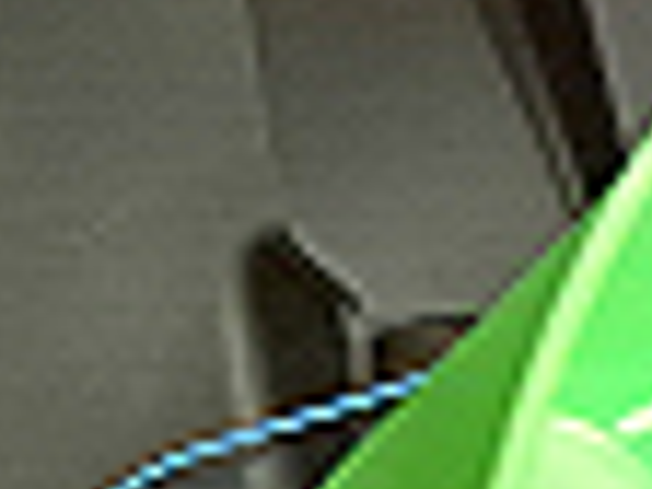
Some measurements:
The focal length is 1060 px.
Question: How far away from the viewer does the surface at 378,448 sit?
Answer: ~16.0 cm

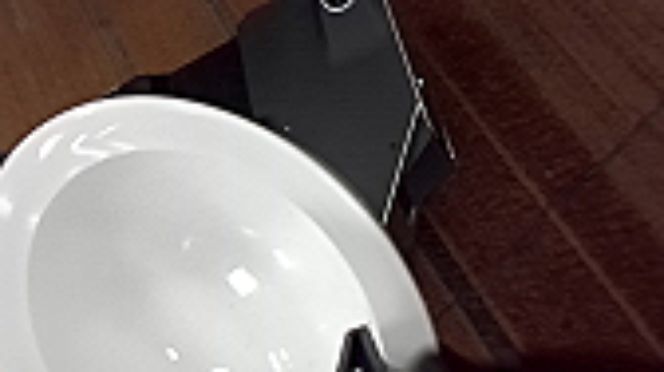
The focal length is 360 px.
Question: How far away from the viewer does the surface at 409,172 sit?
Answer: ~42.6 cm

